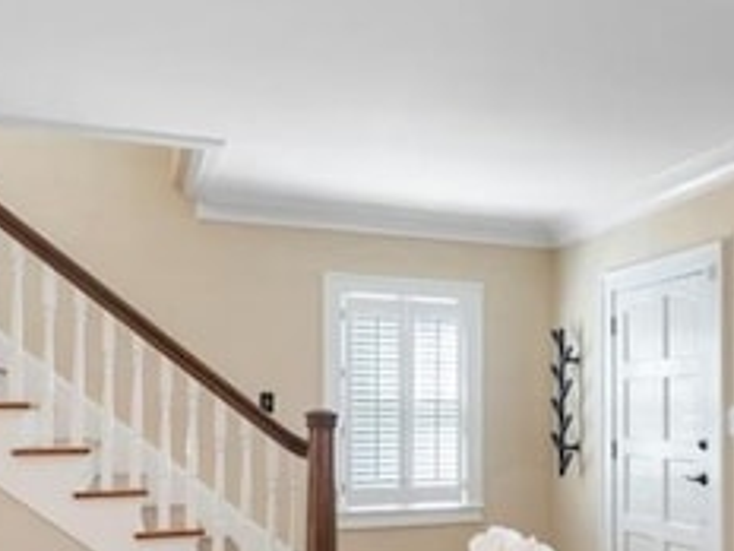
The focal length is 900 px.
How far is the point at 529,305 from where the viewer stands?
5.69 m

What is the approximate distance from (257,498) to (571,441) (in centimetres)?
193

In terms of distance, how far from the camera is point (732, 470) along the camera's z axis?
3897mm

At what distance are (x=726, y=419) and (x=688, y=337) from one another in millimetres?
492

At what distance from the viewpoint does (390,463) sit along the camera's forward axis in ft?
17.5

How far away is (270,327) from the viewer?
5.31 m

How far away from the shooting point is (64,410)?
14.5ft

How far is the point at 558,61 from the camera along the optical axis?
10.3 ft

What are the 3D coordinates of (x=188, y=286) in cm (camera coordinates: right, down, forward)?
(-94, 10, 525)

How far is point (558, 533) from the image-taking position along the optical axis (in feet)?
17.9

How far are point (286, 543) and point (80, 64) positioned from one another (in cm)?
230

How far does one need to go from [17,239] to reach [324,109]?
1478 millimetres

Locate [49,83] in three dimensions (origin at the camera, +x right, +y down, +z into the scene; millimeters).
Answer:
(-1120, -660, 3678)

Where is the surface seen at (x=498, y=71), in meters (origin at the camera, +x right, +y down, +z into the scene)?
(0.48, -0.69, 3.26)

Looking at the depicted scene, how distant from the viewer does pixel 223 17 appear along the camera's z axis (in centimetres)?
300

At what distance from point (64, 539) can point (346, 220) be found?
2.38 metres

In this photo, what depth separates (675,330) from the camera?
4369 mm

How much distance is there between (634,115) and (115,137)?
2189mm
